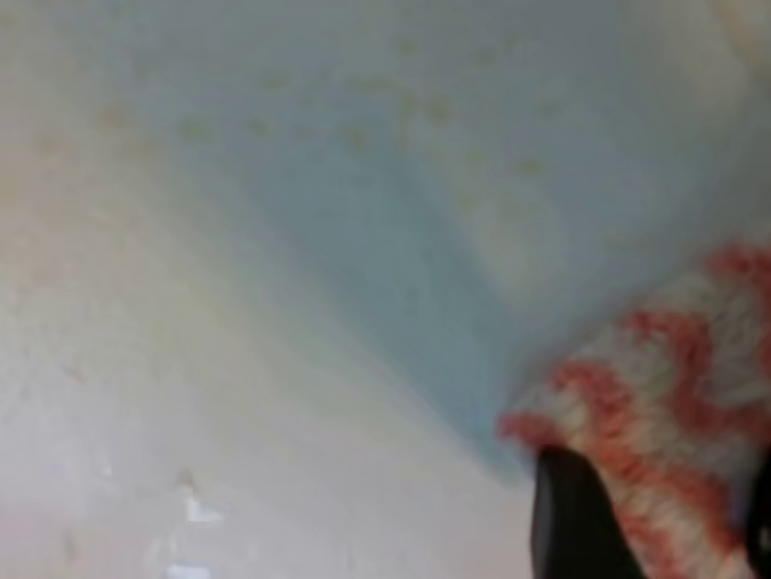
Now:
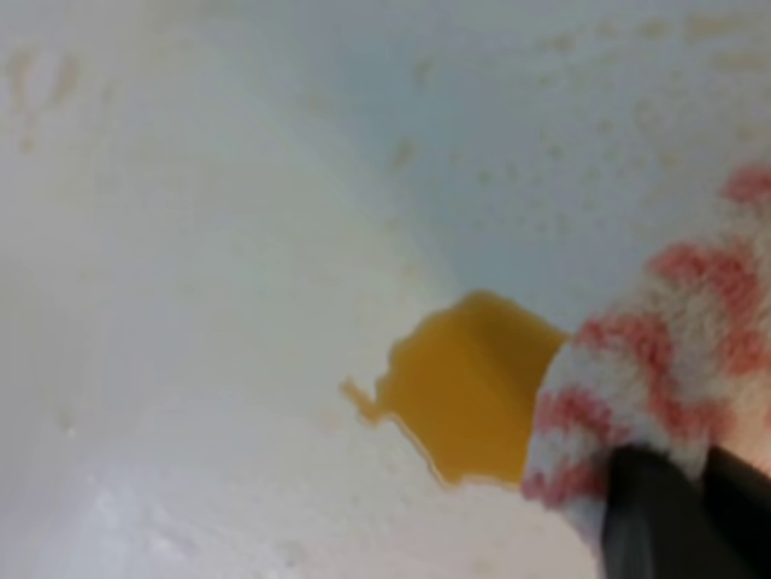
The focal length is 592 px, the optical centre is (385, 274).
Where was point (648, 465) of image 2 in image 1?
on the gripper
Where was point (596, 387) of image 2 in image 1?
moved
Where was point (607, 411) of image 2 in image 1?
moved
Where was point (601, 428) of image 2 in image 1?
moved
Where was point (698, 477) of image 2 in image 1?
on the gripper
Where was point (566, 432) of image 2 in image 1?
moved
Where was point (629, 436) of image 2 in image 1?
moved
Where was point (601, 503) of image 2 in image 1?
on the gripper
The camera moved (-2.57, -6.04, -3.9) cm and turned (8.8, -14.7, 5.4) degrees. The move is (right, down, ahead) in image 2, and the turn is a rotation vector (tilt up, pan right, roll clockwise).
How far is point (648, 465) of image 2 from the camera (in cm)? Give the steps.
Same point in image 1: it moves with the camera, so can't triangulate
Depth by eye ≈ 8.5 cm
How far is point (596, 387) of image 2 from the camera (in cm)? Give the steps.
Same point in image 1: it moved, so can't triangulate
Depth by eye ≈ 9.2 cm
